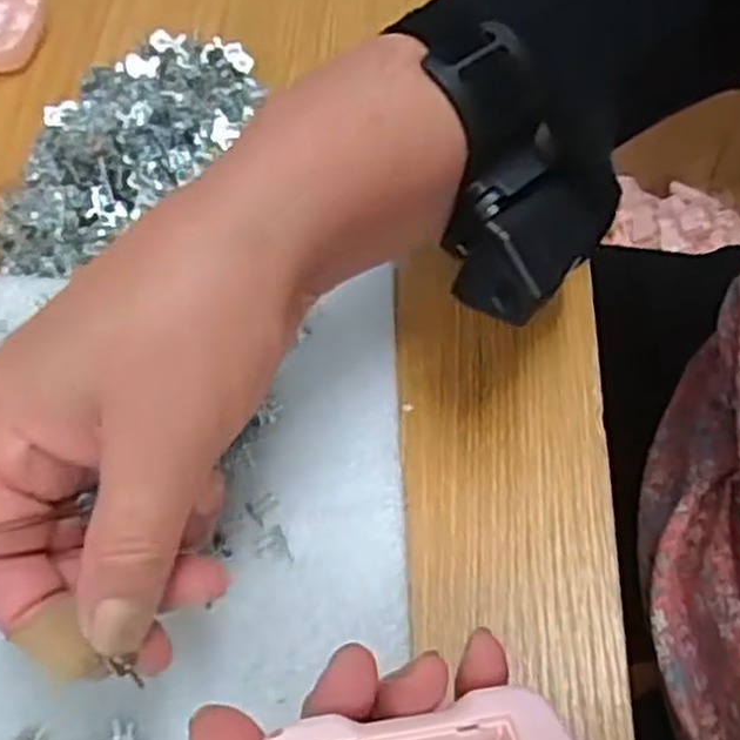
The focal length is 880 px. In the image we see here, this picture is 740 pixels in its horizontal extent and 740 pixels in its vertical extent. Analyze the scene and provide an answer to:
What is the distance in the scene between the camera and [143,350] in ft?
0.754

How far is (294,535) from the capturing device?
0.314 m

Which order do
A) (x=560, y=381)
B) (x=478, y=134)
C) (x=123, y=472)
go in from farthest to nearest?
(x=560, y=381), (x=478, y=134), (x=123, y=472)

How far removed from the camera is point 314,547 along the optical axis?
0.312 meters

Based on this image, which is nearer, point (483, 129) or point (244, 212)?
point (244, 212)

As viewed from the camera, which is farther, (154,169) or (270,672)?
(154,169)

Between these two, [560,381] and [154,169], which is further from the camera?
[154,169]

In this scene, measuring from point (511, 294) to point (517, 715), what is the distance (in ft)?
0.435

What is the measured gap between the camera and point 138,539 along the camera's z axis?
0.224 metres

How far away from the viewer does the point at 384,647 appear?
11.49 inches

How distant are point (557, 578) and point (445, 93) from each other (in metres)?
0.167

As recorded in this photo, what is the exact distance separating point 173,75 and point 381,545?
274mm

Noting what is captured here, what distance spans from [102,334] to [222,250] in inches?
1.49

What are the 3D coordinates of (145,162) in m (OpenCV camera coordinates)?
(-0.102, -0.094, 0.419)

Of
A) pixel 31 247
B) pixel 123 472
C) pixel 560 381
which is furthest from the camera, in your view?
pixel 31 247

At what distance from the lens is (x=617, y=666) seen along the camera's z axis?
0.291 m

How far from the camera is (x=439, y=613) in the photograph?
306 mm

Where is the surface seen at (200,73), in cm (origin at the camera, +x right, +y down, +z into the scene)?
(-8.4, -14.7, 46.1)

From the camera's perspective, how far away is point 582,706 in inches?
11.12

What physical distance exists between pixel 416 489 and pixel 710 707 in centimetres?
16.7

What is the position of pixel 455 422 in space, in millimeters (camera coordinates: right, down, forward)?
(34, 21, 351)

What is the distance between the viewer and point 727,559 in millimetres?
352

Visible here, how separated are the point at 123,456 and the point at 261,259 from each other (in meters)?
0.064
